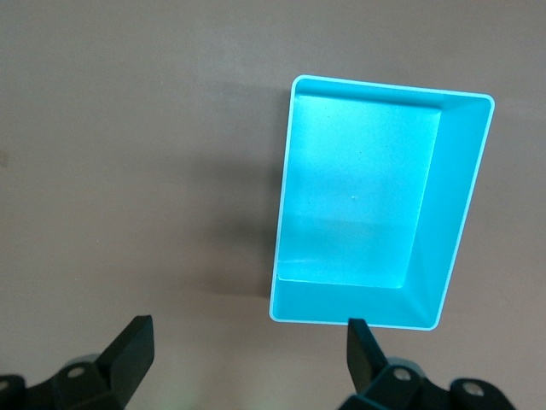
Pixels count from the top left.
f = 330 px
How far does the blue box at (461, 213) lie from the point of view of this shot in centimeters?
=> 42.6
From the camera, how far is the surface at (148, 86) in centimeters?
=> 46.5
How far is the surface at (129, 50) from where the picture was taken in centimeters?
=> 45.2
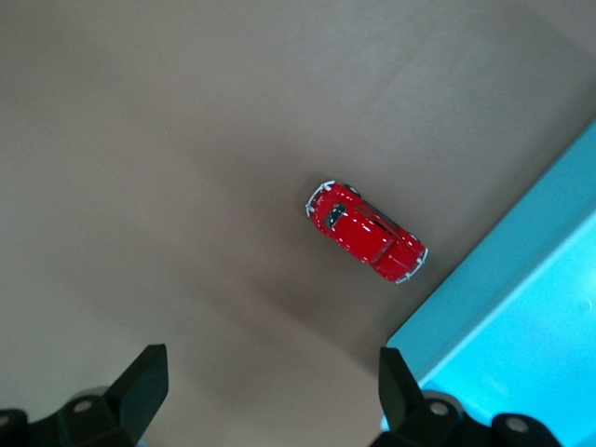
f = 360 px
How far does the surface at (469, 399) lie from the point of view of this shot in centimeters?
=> 37.1
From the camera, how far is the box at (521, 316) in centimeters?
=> 33.8
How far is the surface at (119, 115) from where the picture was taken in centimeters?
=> 33.7
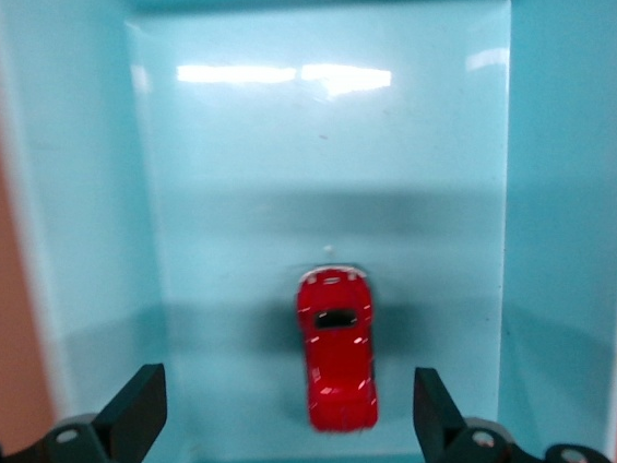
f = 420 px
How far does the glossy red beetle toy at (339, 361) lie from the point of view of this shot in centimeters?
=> 24.6
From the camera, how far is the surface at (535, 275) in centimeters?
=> 23.2
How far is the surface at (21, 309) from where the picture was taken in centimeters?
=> 29.2
